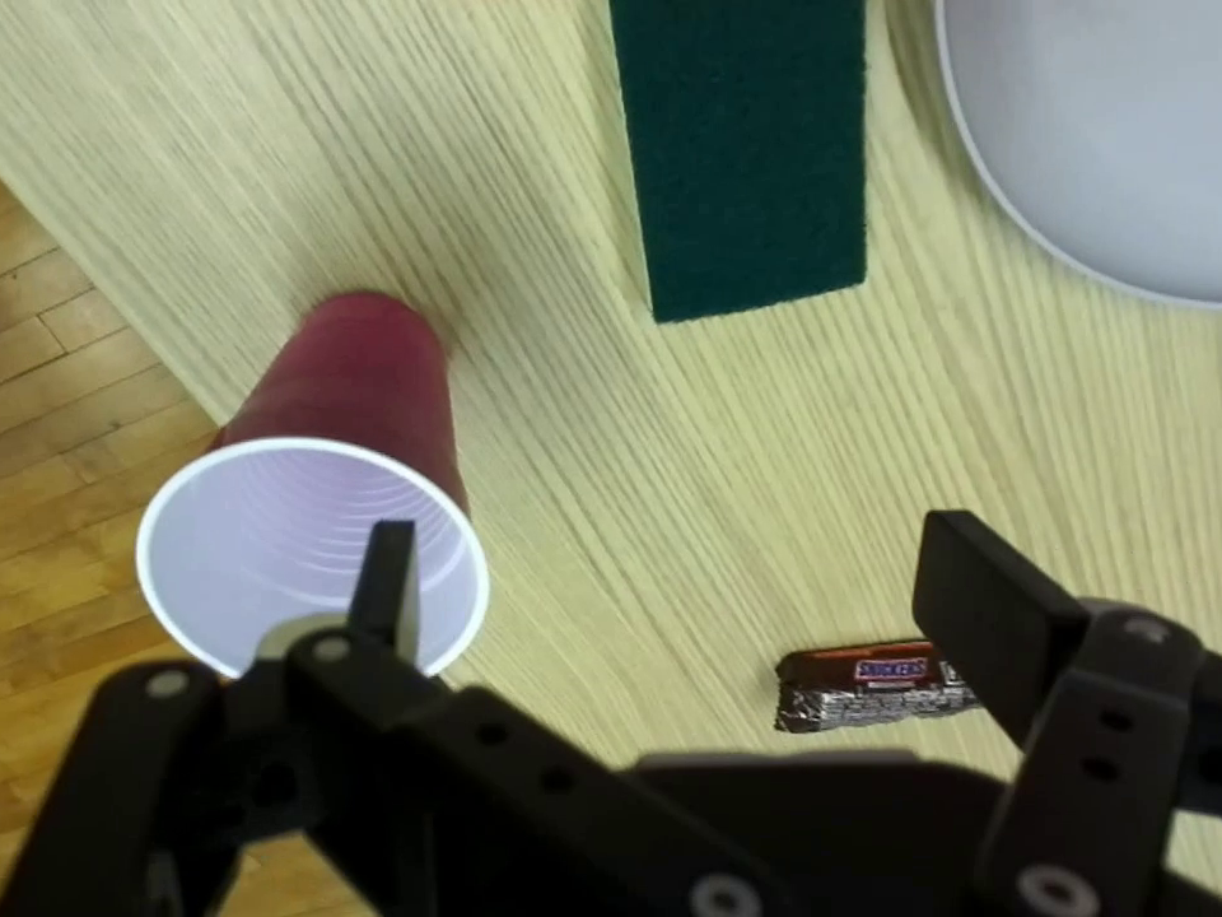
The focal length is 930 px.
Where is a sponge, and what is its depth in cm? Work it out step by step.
Position in the image: (742, 68)
Edge pixels: (632, 161), (863, 159)
Apparent span = √((863 - 632)² + (161 - 159)²) = 231 px
Real span ≈ 6.9 cm
Depth = focal length · real span / apparent span = 930 · 6.9 / 231 = 27.8 cm
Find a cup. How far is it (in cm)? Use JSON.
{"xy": [284, 513], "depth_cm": 28.6}
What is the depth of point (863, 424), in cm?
35.4
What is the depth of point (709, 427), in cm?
35.7
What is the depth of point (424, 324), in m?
0.330
